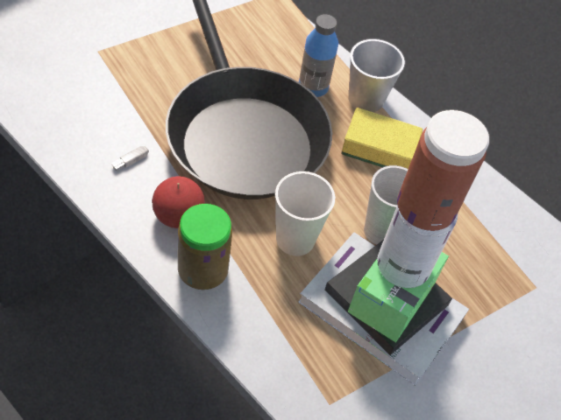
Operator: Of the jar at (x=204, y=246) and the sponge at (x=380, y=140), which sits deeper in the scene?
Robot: the sponge
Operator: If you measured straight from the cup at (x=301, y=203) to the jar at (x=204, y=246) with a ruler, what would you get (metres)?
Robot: 0.18 meters
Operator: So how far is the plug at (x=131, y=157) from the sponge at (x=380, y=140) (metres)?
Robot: 0.36 meters
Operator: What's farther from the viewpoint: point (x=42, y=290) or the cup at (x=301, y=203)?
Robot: point (x=42, y=290)
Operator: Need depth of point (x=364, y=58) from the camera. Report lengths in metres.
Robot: 1.27 meters
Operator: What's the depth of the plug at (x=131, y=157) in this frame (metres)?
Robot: 1.17 meters
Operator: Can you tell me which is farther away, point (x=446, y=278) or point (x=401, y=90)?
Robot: point (x=401, y=90)
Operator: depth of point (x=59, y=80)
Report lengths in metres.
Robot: 1.25 meters
